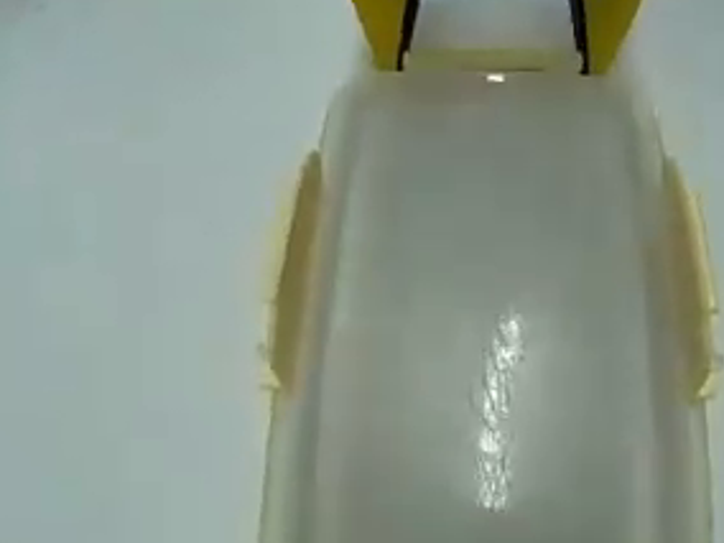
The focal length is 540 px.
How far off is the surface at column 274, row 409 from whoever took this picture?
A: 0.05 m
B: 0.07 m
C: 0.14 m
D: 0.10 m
C
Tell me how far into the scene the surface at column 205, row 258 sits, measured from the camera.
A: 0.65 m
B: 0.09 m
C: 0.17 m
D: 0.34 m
C
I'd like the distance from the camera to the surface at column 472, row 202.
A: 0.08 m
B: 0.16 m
B
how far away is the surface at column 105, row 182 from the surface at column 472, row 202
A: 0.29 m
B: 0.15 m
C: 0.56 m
B
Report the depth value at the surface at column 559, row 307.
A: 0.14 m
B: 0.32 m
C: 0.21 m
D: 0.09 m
A
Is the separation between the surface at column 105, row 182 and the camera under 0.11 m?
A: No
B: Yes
A
